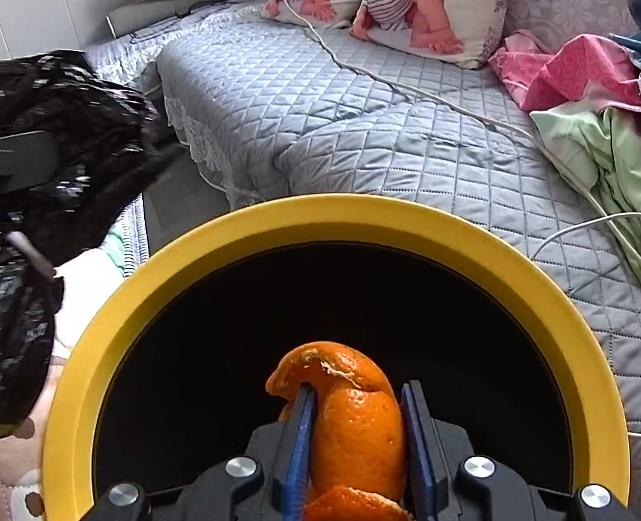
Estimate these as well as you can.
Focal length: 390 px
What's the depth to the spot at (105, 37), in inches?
63.7 in
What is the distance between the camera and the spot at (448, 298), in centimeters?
20.4 cm
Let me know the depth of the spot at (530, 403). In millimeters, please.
164 mm
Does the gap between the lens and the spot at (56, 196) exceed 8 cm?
yes
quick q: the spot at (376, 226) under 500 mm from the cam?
yes
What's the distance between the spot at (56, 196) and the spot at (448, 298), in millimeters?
189 mm
